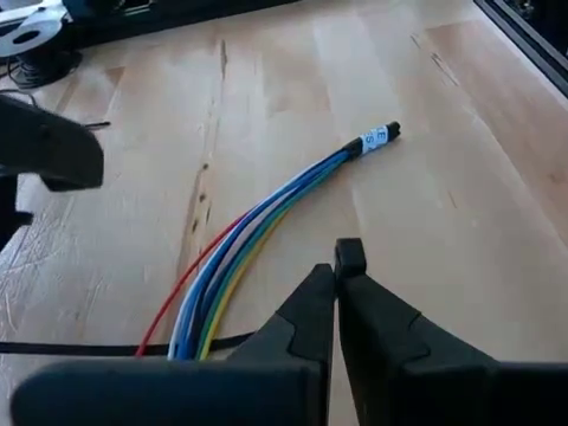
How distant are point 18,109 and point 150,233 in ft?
0.375

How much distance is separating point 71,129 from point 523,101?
24.6 centimetres

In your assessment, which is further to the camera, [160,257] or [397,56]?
[397,56]

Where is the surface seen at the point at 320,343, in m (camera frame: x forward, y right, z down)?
(0.062, 0.006, 0.021)

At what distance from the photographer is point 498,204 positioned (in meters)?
0.187

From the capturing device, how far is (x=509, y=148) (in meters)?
0.209

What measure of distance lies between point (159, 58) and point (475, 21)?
281 mm

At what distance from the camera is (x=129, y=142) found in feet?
0.928

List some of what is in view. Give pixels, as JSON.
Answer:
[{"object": "black zip-tie strap", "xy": [45, 347]}]

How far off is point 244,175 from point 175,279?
0.250ft

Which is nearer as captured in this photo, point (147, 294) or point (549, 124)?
point (147, 294)

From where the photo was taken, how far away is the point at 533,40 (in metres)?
0.271

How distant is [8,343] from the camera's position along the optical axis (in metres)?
0.190

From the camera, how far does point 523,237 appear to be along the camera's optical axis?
0.173 metres

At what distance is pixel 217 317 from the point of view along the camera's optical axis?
0.174 m

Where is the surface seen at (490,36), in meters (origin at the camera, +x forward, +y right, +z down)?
(0.287, 0.158, -0.136)

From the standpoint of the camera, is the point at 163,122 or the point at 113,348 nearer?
the point at 113,348

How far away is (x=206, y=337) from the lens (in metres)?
0.167
